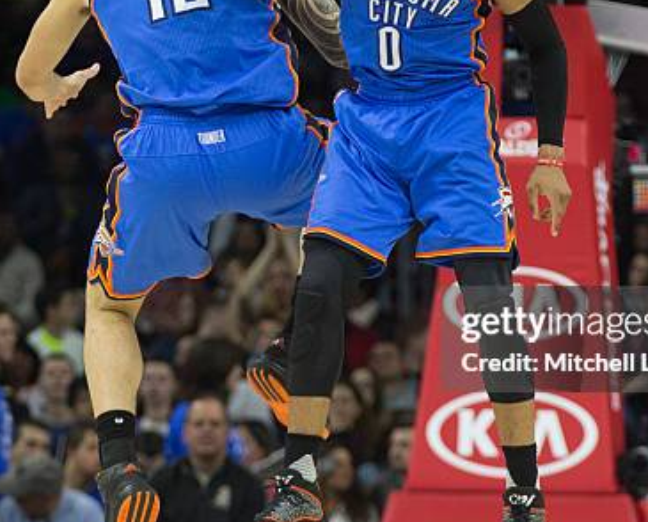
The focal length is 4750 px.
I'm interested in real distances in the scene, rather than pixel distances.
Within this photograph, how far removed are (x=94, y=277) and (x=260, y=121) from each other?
0.96 m

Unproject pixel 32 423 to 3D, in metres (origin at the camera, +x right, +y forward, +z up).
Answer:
(-1.50, 24.47, -0.84)

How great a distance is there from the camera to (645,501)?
64.8 feet

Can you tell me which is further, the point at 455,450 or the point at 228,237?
the point at 228,237

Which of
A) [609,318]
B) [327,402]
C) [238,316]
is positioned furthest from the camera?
[238,316]

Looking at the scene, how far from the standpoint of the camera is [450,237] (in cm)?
1542

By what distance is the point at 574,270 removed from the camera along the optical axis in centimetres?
1951

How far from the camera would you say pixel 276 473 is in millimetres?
15301

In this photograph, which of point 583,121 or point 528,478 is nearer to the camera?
point 528,478

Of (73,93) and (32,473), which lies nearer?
(73,93)

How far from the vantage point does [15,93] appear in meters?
33.7

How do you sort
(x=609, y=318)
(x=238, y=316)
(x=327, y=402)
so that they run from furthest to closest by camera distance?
(x=238, y=316), (x=609, y=318), (x=327, y=402)

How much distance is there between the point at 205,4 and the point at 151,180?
0.62 m

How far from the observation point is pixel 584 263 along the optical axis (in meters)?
19.5

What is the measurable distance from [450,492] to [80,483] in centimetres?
502

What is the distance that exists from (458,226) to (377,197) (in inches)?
11.7

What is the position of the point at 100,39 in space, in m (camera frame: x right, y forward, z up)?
(-1.53, 32.43, 1.51)

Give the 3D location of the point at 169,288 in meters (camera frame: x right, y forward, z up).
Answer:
(-0.93, 28.57, -0.17)

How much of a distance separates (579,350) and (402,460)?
4.39 metres

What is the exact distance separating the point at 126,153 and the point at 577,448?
416 centimetres

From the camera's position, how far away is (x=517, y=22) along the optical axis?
1550cm

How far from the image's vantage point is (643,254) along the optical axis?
2678 centimetres

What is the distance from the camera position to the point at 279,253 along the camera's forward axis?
92.5ft
